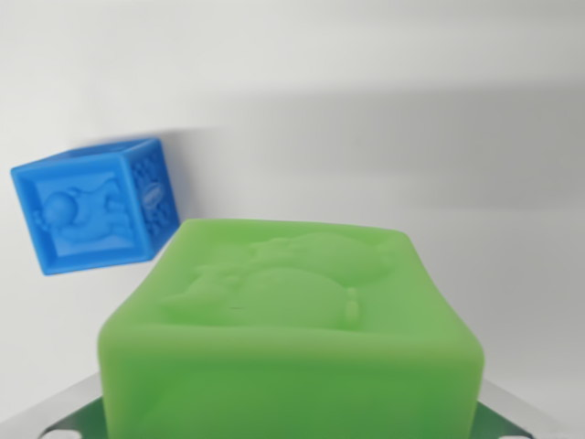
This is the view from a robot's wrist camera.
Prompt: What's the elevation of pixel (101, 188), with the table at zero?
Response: Approx. 48 mm.

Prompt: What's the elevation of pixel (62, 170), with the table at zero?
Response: Approx. 48 mm.

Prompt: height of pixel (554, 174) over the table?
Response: Approx. 0 mm.

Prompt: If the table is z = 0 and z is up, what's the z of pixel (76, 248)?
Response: Approx. 48 mm.

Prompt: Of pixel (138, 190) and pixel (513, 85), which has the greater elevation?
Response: Pixel (138, 190).

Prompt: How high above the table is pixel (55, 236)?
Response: Approx. 49 mm.

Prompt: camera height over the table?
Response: Approx. 259 mm.

